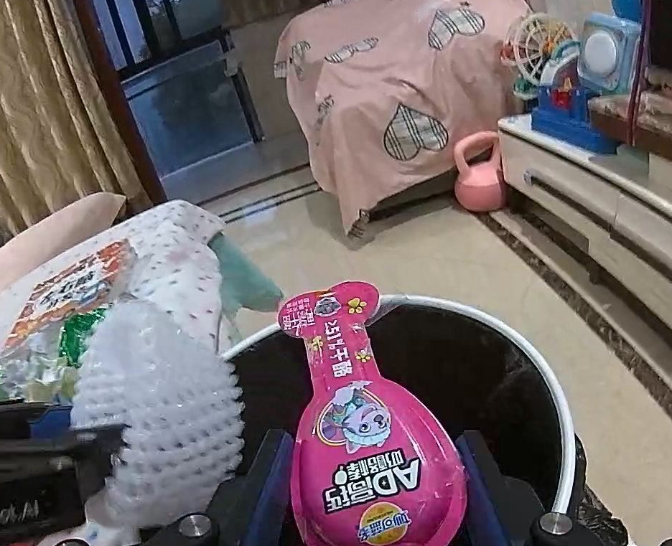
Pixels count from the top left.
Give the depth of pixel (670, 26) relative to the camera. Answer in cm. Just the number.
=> 63.2
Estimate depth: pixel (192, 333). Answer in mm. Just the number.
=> 354
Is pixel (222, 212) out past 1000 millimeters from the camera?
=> Yep
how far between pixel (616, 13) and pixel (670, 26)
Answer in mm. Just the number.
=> 209
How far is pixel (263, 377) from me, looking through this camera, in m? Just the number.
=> 0.257
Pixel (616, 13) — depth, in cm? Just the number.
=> 80.4
